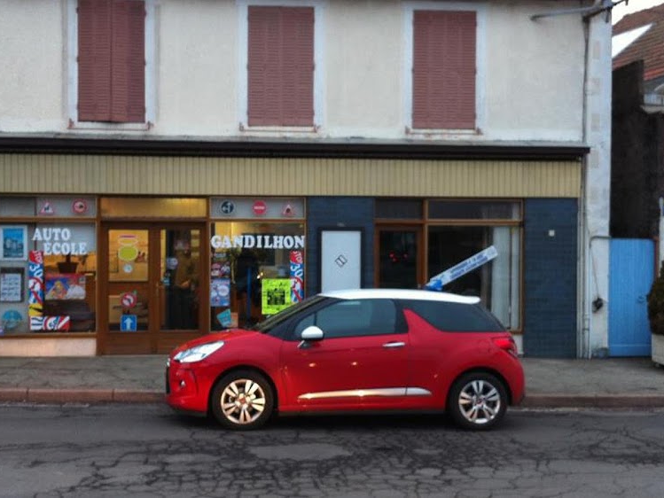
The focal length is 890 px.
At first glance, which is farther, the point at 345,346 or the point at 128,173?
the point at 128,173

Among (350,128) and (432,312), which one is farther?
(350,128)

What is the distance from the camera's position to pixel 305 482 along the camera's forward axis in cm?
749

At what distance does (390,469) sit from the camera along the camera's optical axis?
8.02 metres

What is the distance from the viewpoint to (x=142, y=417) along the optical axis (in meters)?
10.3

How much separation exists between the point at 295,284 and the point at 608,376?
5.12 meters

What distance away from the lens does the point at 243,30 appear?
14.4m

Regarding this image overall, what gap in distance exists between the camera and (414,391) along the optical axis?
971 centimetres

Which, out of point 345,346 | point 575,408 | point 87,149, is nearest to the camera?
point 345,346

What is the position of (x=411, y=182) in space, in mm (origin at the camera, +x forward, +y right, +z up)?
(14779, 1326, 1099)

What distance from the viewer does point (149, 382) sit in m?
12.1

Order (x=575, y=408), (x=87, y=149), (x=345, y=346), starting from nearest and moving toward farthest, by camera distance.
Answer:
(x=345, y=346) < (x=575, y=408) < (x=87, y=149)

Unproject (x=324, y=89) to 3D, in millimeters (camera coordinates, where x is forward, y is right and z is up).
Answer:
(14593, -132, 2618)

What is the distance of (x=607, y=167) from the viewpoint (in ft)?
49.9

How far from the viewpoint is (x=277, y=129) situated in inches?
571

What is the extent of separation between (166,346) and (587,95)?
8.25 meters

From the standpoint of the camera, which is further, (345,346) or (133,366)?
(133,366)

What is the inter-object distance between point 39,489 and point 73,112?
8309 mm

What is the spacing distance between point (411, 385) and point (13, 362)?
22.6 feet

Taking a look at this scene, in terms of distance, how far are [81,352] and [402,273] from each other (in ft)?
17.9

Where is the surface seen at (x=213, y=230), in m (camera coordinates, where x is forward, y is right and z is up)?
(14.55, -1.95, 0.30)

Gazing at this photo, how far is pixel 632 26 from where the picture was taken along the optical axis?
2651 centimetres

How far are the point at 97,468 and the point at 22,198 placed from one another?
7.54 meters
